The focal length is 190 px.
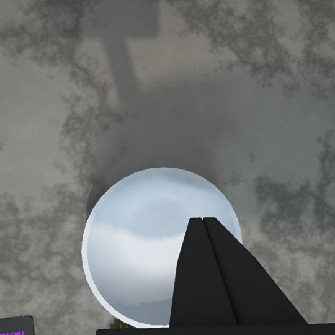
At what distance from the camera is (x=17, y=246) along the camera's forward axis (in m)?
0.118

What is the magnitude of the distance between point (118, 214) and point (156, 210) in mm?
26

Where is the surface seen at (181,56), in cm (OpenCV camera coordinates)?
(1.0, -8.2, 13.8)

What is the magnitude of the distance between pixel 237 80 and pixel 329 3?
9.9cm

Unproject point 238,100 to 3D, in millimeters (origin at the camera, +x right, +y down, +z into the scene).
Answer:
(53, -50, 143)

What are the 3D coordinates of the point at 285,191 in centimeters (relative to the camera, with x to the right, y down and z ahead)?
(8.7, 1.8, 14.6)

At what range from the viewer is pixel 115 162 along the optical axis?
12.9 centimetres

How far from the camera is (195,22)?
0.460ft

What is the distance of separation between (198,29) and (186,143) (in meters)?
0.086

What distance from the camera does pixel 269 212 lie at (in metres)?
0.144

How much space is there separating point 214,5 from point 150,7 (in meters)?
0.048

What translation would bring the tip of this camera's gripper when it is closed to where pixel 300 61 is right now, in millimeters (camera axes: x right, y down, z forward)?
(83, -110, 46)

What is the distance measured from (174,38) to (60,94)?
92 mm

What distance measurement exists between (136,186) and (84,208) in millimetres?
42

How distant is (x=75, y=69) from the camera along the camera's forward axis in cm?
12.7

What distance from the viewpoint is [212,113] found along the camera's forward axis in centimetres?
14.0

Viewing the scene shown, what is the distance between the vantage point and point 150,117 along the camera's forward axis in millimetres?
133

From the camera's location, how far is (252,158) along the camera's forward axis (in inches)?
5.65

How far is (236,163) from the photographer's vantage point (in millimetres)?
142
